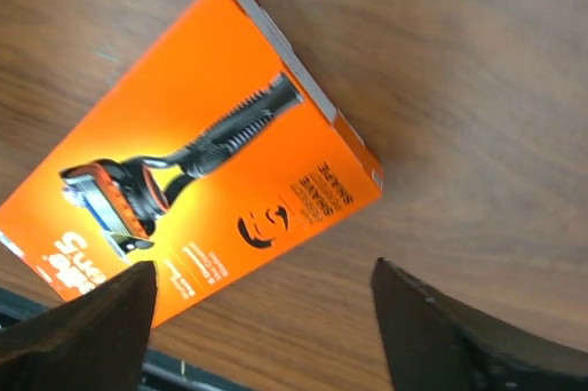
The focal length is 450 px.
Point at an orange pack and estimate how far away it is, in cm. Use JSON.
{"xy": [216, 158], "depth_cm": 18.7}
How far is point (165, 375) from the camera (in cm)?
30.8
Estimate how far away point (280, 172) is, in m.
0.183
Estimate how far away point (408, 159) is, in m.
0.192
